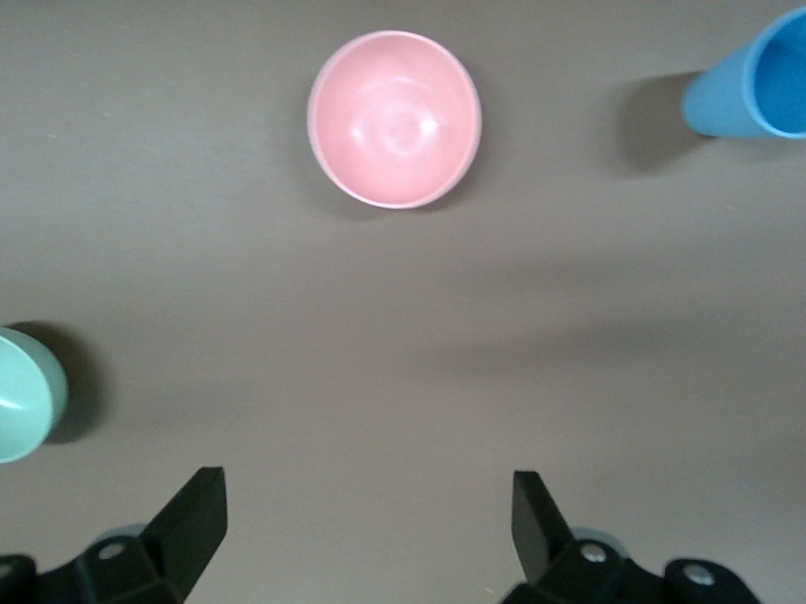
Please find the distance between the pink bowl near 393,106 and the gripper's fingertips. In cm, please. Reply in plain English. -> Right now, the pink bowl near 393,106 is 34.6cm from the gripper tips.
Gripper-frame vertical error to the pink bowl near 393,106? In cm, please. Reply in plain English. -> The gripper's vertical error to the pink bowl near 393,106, expressed in its own frame, is 20.0cm up.
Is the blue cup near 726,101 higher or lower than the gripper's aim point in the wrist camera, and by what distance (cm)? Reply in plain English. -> Viewed through the wrist-mounted camera, the blue cup near 726,101 is displaced vertically from the gripper's boresight by 18.7cm up.
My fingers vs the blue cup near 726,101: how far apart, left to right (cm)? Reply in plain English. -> The sideways correction needed to align the end effector with the blue cup near 726,101 is 25.2cm to the right.
